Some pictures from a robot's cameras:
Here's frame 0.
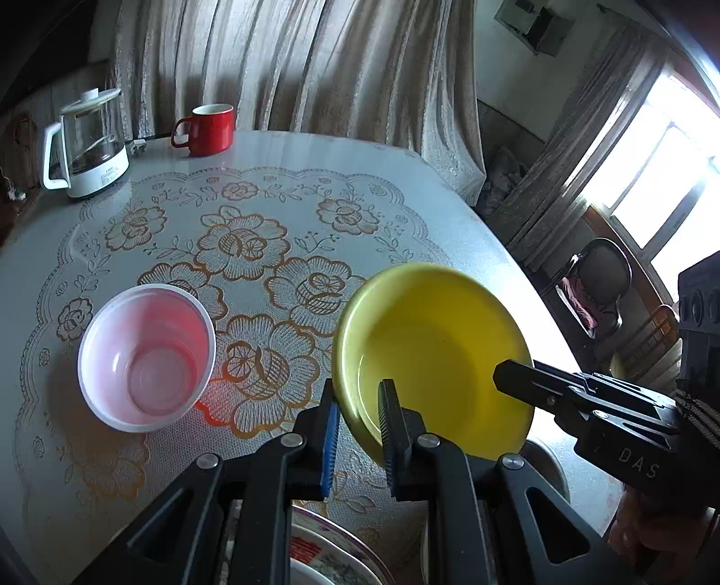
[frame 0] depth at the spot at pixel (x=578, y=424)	8 centimetres
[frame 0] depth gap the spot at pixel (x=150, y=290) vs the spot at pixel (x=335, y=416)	8 centimetres
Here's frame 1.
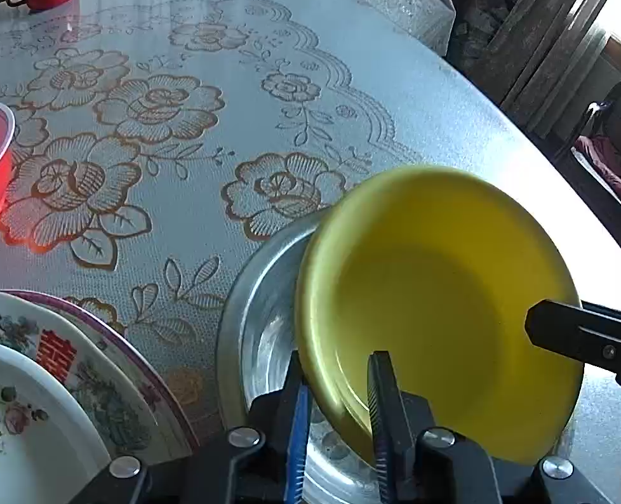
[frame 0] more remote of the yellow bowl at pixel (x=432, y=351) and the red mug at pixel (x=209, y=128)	the red mug
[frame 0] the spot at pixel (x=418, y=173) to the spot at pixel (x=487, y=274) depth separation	17 centimetres
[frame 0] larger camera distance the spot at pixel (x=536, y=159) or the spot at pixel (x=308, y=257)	the spot at pixel (x=536, y=159)
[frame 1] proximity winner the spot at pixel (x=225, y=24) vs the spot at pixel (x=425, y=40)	the spot at pixel (x=225, y=24)
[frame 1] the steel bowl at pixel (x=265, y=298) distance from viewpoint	16 centimetres
